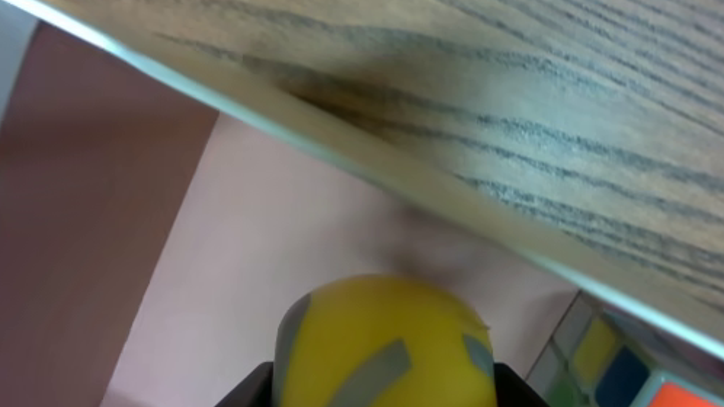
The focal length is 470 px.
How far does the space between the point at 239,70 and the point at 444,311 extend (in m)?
0.11

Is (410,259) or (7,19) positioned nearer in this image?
(7,19)

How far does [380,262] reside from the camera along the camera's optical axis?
0.16 metres

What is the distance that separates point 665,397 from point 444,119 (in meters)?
0.09

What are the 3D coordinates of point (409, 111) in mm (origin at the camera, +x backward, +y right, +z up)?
(-151, 15, 29)

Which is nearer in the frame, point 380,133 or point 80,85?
point 80,85

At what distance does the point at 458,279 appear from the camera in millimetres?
155

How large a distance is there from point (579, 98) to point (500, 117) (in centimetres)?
2.4

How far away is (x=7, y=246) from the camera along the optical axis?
9.5cm

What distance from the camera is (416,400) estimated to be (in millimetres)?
74

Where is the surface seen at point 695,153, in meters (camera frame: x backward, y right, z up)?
(-0.139, 0.101, 0.015)

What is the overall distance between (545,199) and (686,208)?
4.3cm

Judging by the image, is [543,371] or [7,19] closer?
[7,19]

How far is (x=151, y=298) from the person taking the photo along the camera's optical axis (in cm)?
17.4

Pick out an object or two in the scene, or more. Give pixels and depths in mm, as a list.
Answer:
- round yellow toy (383, 365): 78 mm

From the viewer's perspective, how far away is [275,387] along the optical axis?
3.31 inches

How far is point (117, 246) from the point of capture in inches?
5.36

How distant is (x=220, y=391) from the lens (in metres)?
0.17
